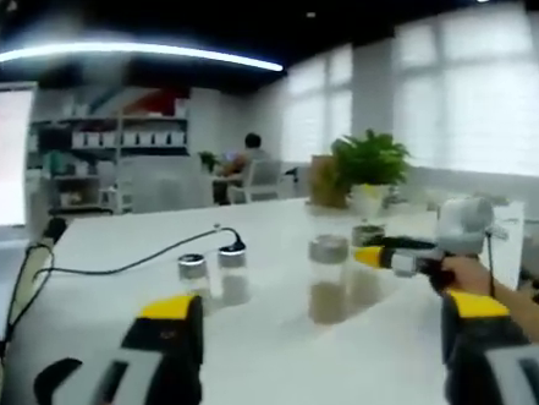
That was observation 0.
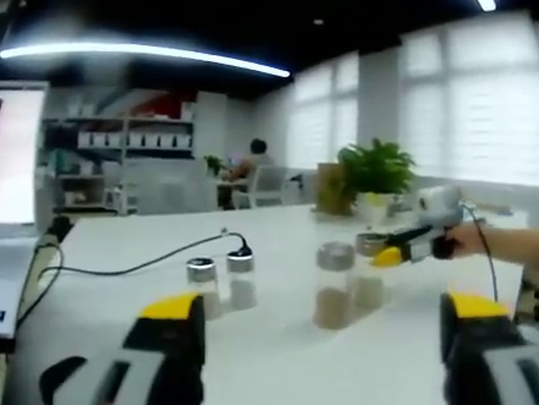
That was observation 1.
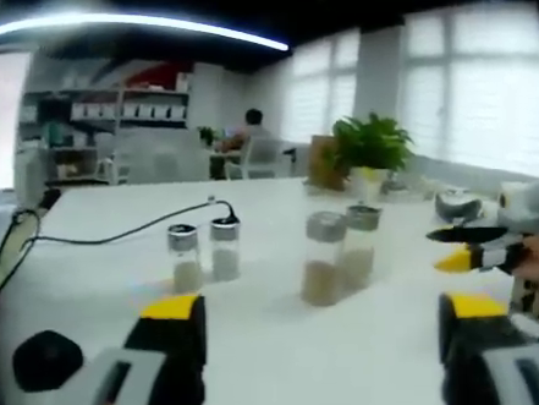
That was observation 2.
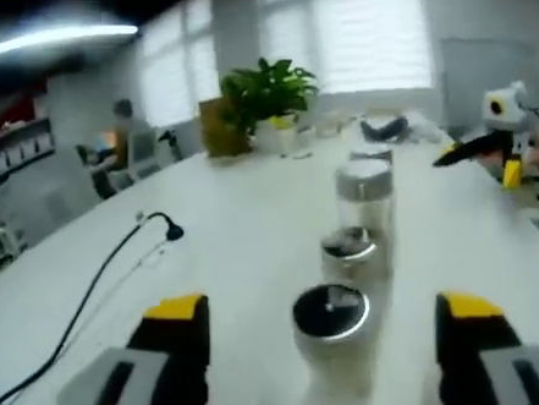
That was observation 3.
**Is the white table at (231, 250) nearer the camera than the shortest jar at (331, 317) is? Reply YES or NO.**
NO

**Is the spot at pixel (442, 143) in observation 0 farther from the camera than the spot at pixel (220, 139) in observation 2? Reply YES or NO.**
NO

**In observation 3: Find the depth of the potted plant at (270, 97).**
0.89 m

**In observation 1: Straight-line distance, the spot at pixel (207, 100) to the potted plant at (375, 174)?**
4.87 m

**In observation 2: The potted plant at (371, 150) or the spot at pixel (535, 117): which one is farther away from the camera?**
The spot at pixel (535, 117)

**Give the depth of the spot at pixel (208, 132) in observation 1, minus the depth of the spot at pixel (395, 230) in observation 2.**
4.44 m

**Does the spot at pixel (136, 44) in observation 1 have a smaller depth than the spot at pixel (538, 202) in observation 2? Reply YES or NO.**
NO

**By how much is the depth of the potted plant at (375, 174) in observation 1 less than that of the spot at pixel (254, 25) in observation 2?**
2.49 m

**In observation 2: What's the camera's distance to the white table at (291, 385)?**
0.20 m

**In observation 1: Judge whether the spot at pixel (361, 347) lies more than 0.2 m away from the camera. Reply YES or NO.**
YES

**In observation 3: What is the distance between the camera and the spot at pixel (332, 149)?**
0.85 m

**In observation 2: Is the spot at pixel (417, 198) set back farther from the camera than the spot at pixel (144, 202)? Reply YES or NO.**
YES

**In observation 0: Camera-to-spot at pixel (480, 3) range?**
1.27 m

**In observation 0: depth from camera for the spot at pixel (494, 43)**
1.33 m

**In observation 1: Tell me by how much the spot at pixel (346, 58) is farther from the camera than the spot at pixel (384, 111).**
0.45 m

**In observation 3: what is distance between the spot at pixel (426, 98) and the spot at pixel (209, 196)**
2.22 m

